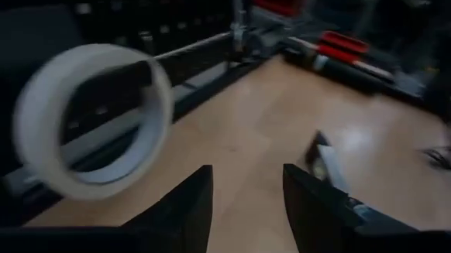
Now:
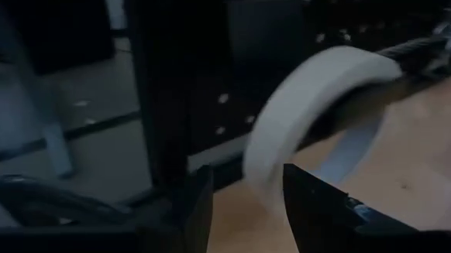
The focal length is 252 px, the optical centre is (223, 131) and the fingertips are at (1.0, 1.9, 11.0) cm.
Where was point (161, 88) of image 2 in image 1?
out of view
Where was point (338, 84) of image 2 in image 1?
[78, 74]
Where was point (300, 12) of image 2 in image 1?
[71, 21]
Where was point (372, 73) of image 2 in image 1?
[114, 61]
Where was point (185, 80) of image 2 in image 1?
out of view
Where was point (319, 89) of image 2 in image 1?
[56, 82]
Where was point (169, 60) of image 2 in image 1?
out of view
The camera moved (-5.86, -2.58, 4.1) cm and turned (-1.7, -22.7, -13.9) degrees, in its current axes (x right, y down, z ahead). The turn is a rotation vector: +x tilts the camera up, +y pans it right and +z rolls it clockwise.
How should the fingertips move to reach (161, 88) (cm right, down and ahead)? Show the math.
Match in image 1: out of view, so can't triangulate
Estimated depth: about 14.9 cm
Right of the camera = (x - centre x) * depth / focal length = (161 - 223) * 14.9 / 252 = -3.7 cm
Down from the camera = (y - centre y) * depth / focal length = (88 - 131) * 14.9 / 252 = -2.5 cm
From the fingertips = (right, down, depth) - fingertips = (-3.7, -2.5, 14.9) - (1.0, 1.9, 11.0) = (-4.7, -4.4, 3.9) cm
If I closed now, would that point be between the fingertips? no
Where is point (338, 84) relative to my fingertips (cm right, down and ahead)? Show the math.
Match in image 1: (78, 74)
Lens distortion: small
Without the rotation = (78, 74) rotated by (1.7, 22.7, 13.9) degrees = (206, 55)
Disparity in x = 206 - 338 = -132 px
Pixels from centre = 206 - 223 = -17 px
Depth = (focal length * move right - pixels from centre * move ahead) / disparity = (252 * (-5.86) - (-17) * 4.1) / (-132) = (-1476.72 - (-69.7)) / (-132) = -1407.02 / (-132) = 10.7 cm
Right of the camera = (x - centre x) * depth / focal length = (338 - 223) * 10.7 / 252 = 4.9 cm
Down from the camera = (y - centre y) * depth / focal length = (84 - 131) * 10.7 / 252 = -2.0 cm
From the fingertips = (right, down, depth) - fingertips = (4.9, -2.0, 10.7) - (1.0, 1.9, 11.0) = (3.9, -3.9, -0.3) cm
If I closed now, would that point be between the fingertips? no
